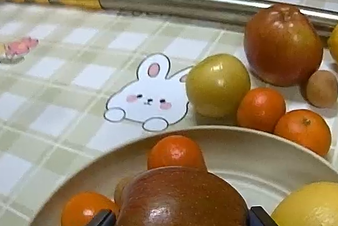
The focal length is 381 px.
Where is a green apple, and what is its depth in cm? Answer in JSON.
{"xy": [217, 85], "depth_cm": 25.5}
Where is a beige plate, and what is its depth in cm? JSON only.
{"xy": [249, 163], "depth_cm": 22.8}
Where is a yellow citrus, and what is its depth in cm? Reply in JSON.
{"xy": [330, 214], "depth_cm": 14.9}
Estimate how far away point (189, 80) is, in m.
0.27
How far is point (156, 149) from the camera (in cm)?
21.7
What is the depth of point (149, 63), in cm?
34.6
